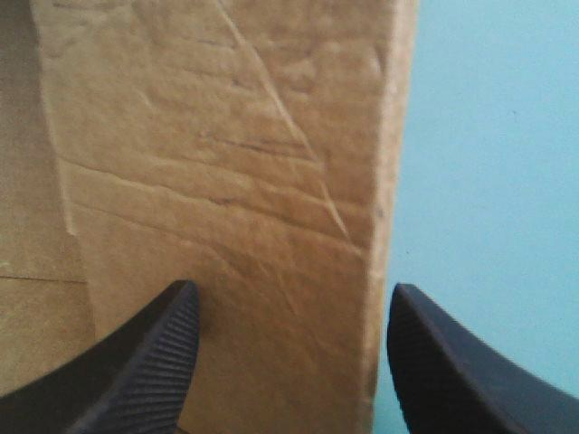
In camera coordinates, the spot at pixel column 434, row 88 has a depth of 0.27 meters.
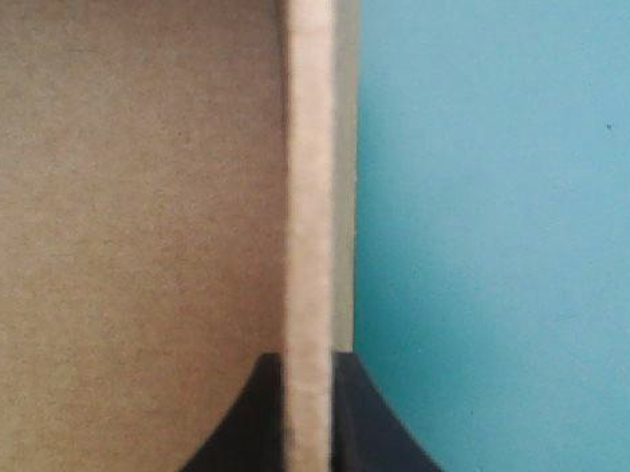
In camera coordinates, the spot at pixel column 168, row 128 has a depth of 0.17 meters.
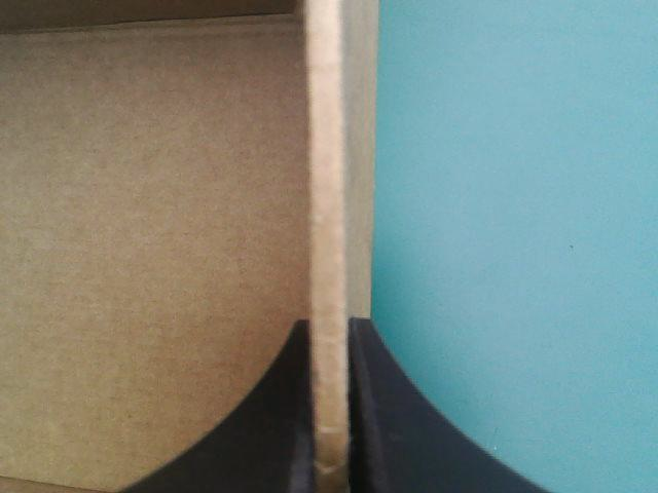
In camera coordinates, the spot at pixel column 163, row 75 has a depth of 0.18 meters.
